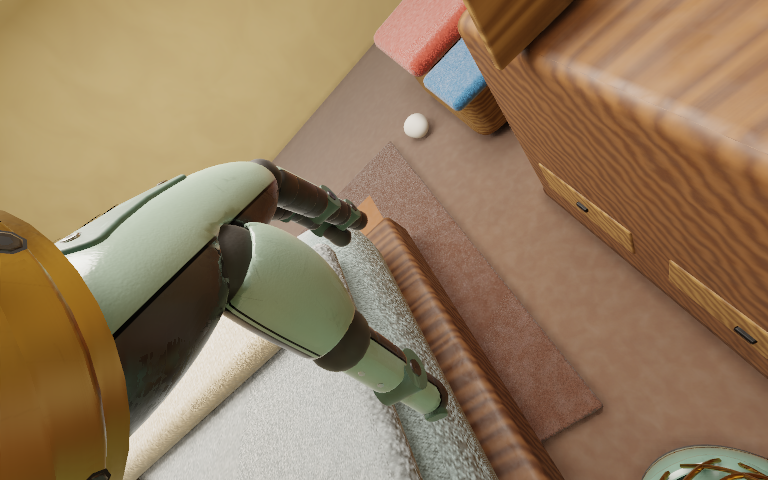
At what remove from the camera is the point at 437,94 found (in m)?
1.346

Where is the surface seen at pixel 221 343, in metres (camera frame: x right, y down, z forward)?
(-0.463, 0.295, 0.936)

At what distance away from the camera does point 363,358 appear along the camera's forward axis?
9.5cm

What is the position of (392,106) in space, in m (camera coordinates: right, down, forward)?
(0.058, -0.913, 2.248)

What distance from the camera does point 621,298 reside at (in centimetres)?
106.6

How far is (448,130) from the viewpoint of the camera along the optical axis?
183.3cm

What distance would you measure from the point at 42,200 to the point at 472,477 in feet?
11.809

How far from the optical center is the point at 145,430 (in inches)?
40.16

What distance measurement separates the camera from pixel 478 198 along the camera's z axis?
154.5 centimetres

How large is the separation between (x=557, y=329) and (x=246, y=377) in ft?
3.326

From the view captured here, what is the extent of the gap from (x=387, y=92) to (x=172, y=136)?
178.2 centimetres

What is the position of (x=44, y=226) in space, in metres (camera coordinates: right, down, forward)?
(-2.858, -0.114, 2.766)

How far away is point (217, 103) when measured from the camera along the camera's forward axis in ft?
8.611

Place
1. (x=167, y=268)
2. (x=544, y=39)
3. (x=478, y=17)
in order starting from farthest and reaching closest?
(x=544, y=39), (x=478, y=17), (x=167, y=268)

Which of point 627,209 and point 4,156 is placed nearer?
point 627,209

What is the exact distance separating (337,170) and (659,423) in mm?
2089

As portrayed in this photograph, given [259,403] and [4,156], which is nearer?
[259,403]

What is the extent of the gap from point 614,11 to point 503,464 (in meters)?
1.017

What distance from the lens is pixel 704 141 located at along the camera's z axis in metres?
0.381

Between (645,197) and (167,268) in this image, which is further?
(645,197)

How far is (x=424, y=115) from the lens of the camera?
2.007m

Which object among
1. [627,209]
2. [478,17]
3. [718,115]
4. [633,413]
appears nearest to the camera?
[718,115]

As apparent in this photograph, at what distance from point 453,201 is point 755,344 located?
1.112 meters
